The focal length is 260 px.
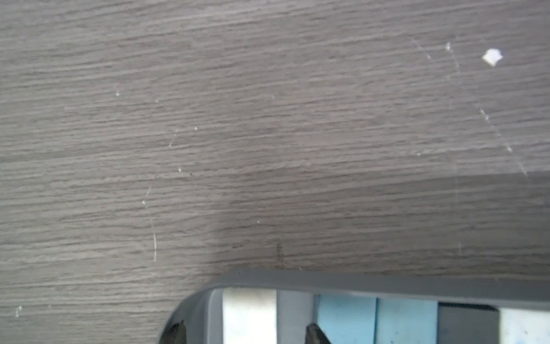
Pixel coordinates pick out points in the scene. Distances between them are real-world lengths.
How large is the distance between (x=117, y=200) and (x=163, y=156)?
0.032 meters

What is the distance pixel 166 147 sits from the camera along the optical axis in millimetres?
127

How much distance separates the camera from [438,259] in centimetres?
12.5

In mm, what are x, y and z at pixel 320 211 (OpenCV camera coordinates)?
(21, 18, 126)

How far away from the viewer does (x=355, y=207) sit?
0.126m

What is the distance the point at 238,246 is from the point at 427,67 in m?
0.119

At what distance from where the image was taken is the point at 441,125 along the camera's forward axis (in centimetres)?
12.8

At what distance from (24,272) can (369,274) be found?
0.583 feet

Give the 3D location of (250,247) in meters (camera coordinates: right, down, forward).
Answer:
(-0.013, 0.035, 0.125)

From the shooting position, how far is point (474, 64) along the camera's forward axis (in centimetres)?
13.0

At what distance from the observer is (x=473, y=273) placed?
12.5 cm

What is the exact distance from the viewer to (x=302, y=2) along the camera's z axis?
13.1cm

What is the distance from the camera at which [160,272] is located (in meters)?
0.124

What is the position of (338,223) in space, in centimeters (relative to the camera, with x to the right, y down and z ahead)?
(2.9, 2.3, 12.6)

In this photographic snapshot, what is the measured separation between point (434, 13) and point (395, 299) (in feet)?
0.399

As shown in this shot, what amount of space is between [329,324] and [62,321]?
13.6cm

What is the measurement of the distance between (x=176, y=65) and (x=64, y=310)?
0.132 metres

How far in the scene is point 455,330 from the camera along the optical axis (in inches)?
4.45
